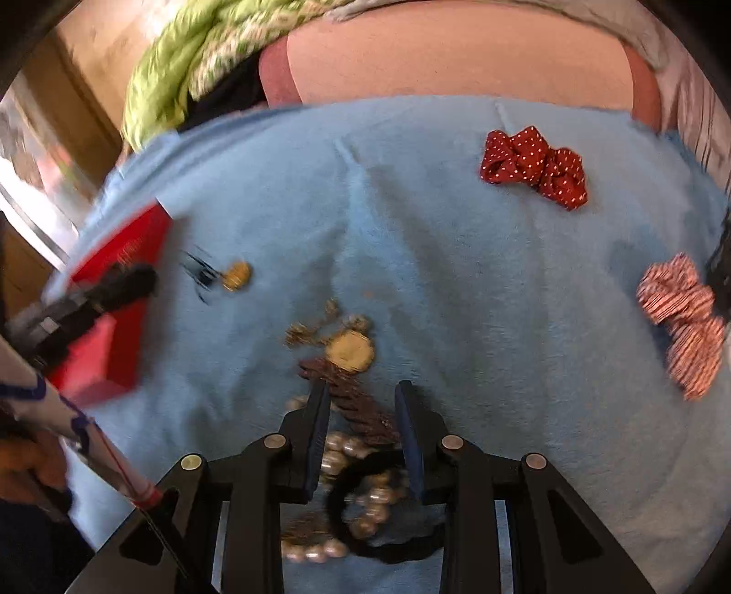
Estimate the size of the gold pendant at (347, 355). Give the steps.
True size ≈ 2.1 cm
Edges: (340, 368), (361, 333)
Apparent size = √((361 - 340)² + (368 - 333)²) = 41 px
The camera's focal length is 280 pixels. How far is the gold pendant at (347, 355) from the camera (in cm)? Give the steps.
Distance = focal length · true size / apparent size = 280 · 2.1 / 41 = 14.3 cm
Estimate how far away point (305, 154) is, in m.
0.27
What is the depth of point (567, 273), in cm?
13.5
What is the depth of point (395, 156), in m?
0.23
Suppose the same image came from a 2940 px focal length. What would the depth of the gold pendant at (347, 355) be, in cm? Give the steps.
Distance = focal length · true size / apparent size = 2940 · 2.1 / 41 = 150.6 cm
